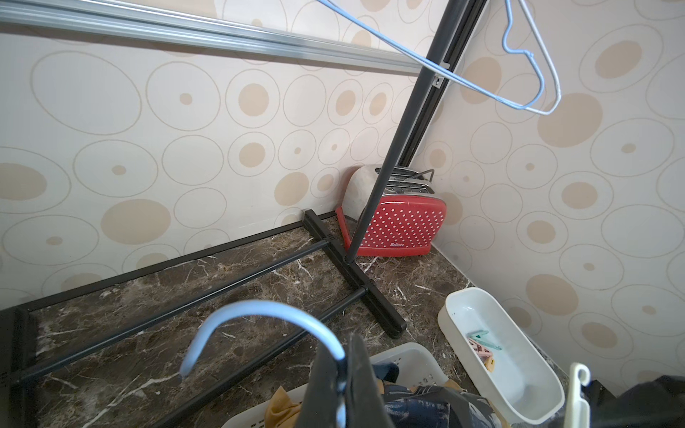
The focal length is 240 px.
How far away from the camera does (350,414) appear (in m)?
0.060

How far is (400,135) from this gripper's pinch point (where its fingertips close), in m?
0.370

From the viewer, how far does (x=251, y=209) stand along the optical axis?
618 mm

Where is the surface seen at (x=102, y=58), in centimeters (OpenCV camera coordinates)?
(-30.8, -18.9, 30.9)

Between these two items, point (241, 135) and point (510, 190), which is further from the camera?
point (510, 190)

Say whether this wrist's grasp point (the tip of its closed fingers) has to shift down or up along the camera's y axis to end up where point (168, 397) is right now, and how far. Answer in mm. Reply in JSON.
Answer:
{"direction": "down", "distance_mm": 217}

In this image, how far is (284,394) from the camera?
0.314m

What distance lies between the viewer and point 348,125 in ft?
2.087

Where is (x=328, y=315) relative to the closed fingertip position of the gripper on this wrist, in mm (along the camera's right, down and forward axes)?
(-25, 147, 403)

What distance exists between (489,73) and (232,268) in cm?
80.1

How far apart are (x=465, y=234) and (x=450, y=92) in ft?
1.361

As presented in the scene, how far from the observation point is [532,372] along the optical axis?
0.526 m

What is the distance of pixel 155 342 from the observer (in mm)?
416

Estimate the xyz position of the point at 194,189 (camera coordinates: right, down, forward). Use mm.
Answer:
(-301, -47, 495)

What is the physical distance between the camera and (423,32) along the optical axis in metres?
0.589

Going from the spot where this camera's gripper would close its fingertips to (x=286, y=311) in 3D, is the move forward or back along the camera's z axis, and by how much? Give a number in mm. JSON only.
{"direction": "back", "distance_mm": 17}

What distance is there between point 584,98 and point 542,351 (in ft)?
2.001

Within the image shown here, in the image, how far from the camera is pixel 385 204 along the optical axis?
0.574 meters

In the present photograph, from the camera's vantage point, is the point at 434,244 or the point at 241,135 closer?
the point at 241,135

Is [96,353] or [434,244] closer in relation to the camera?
[96,353]

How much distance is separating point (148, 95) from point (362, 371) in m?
0.463

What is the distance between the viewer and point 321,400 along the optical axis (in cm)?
6.4

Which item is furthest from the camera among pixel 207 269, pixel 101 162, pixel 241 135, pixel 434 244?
pixel 434 244

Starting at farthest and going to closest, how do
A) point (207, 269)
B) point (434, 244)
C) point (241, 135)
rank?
point (434, 244), point (207, 269), point (241, 135)

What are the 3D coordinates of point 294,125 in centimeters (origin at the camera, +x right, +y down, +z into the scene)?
(-10.4, -18.6, 54.1)

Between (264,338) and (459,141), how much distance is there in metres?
0.721

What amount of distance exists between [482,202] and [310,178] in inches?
20.18
